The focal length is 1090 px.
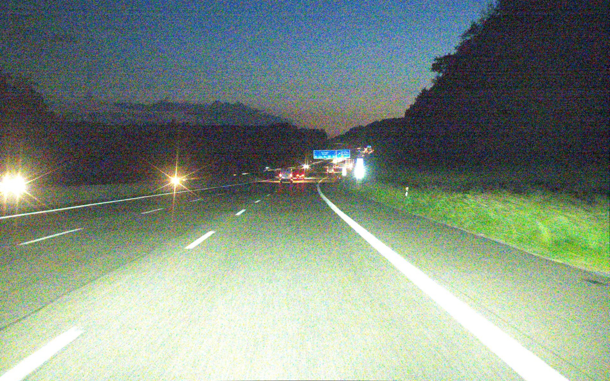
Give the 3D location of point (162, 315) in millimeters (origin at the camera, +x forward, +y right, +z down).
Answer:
(11748, -1512, 1386)

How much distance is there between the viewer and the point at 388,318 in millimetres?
11734

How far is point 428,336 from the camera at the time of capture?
1036cm

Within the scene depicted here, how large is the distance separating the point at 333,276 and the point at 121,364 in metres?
7.75

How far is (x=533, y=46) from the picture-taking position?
74714 millimetres

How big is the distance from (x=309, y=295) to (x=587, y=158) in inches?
1233

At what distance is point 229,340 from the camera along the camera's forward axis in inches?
397

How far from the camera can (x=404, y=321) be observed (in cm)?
1141

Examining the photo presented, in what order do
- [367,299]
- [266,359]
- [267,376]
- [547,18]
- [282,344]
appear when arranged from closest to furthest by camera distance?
[267,376] → [266,359] → [282,344] → [367,299] → [547,18]

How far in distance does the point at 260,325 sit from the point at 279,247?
11260 mm

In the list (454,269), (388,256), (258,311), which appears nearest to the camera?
(258,311)

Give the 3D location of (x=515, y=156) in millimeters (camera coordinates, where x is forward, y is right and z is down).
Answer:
(55704, 10875, -1544)

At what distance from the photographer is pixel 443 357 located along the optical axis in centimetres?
922

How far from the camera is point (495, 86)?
7173 cm

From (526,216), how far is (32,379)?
18662 millimetres

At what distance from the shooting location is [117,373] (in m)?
8.28

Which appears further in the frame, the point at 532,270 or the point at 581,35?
the point at 581,35

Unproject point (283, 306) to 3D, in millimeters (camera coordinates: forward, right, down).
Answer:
(12536, -221, 1377)

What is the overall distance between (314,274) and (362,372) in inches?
324

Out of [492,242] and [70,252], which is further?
[492,242]

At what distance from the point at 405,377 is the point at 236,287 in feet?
21.2

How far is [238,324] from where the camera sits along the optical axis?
11061 millimetres

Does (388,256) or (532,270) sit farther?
(388,256)
